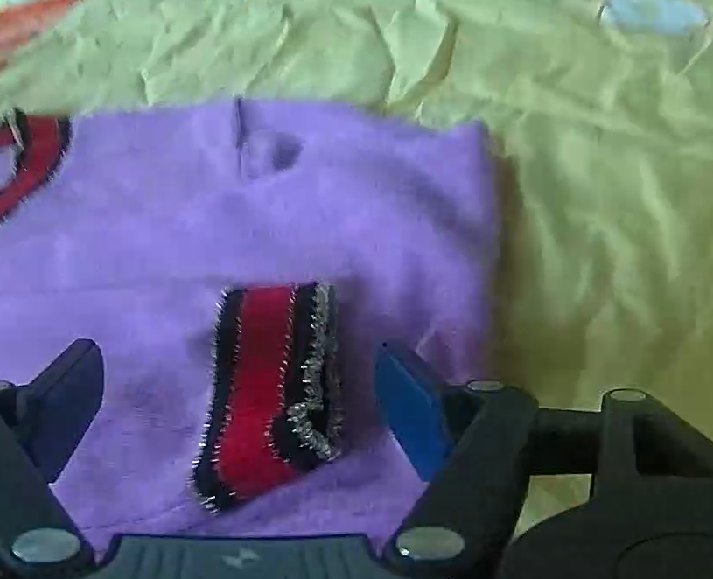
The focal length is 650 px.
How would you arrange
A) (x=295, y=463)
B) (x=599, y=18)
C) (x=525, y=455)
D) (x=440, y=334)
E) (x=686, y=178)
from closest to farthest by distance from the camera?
(x=525, y=455), (x=295, y=463), (x=440, y=334), (x=686, y=178), (x=599, y=18)

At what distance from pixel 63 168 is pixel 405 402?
8.74 inches

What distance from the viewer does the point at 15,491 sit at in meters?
0.063

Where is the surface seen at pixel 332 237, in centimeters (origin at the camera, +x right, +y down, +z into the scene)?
(-0.8, -1.7, 20.8)

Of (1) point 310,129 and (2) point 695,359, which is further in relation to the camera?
(1) point 310,129

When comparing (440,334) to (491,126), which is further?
(491,126)

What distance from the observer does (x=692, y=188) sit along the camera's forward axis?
20.6cm

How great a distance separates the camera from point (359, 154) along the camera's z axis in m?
0.236

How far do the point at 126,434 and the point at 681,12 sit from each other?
31.8 centimetres

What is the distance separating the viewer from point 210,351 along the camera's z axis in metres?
0.186

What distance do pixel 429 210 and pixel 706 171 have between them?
0.351ft

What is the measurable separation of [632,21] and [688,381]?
20.8 centimetres

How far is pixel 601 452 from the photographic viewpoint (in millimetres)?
80

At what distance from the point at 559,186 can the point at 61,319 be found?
176mm

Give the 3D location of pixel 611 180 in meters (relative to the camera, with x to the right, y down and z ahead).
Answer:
(0.091, -0.035, 0.215)

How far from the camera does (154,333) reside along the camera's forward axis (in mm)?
194

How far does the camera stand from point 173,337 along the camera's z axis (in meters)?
0.192

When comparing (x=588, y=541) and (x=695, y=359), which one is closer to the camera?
(x=588, y=541)

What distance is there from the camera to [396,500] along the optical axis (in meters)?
0.147

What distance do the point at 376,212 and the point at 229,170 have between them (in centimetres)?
7.0

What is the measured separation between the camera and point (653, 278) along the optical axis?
18.5 centimetres

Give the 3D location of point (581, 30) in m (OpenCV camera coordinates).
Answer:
(0.114, -0.121, 0.288)

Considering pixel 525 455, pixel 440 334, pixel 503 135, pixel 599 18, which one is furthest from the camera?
pixel 599 18
